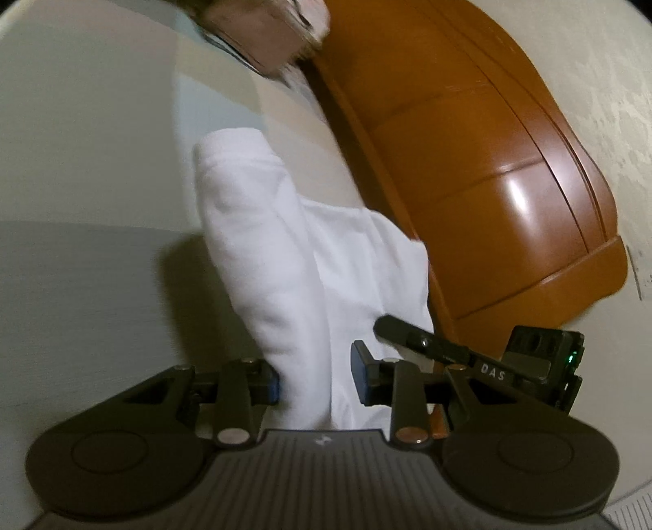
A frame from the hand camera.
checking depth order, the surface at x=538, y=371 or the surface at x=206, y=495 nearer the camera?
The surface at x=206, y=495
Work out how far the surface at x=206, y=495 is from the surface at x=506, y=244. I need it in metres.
Approximately 0.674 m
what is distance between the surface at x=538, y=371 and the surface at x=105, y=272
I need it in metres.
Approximately 0.336 m
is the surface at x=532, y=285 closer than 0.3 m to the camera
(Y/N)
N
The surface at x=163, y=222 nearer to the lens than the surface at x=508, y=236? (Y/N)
Y
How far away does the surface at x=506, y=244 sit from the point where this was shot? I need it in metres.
Approximately 0.564 m
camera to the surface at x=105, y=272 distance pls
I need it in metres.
Approximately 0.155 m
